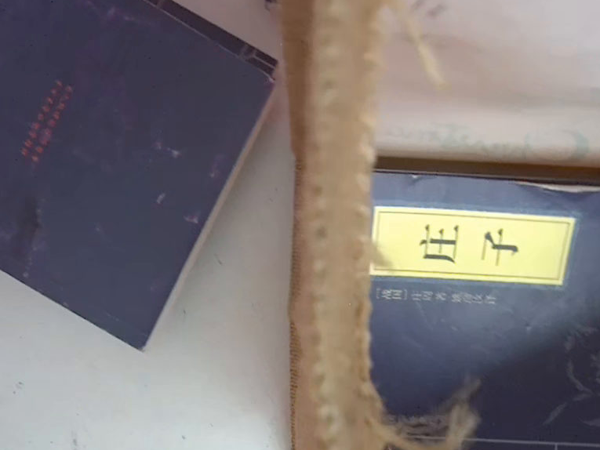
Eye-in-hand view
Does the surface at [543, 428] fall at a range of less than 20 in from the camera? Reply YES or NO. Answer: YES
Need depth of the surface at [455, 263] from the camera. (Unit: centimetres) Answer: Around 23.5 cm
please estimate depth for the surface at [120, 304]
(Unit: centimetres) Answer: Around 26.6 cm
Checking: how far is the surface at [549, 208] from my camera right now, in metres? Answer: Around 0.227 m
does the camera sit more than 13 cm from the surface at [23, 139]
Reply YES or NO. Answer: YES
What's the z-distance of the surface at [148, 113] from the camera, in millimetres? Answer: Around 263 mm
